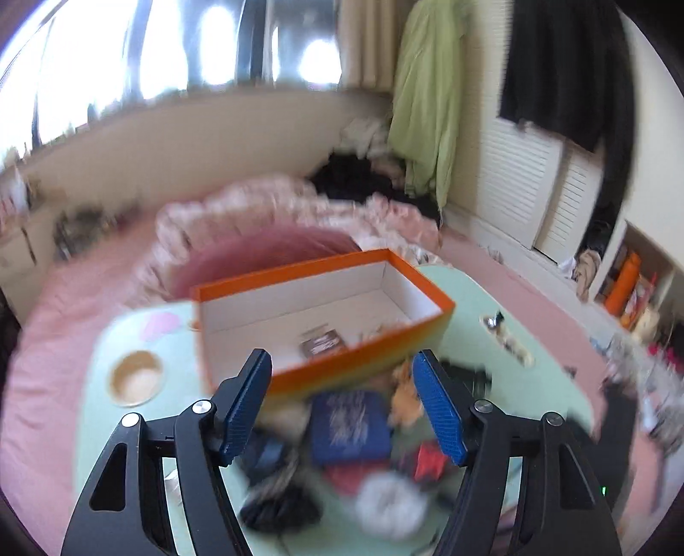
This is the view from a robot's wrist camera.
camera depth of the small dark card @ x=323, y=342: 27.1 centimeters
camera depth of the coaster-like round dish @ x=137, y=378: 21.3 centimeters
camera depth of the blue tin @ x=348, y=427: 18.3 centimeters
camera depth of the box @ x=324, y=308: 31.1 centimeters
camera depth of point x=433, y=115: 84.9 centimeters
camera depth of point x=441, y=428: 7.5 centimeters
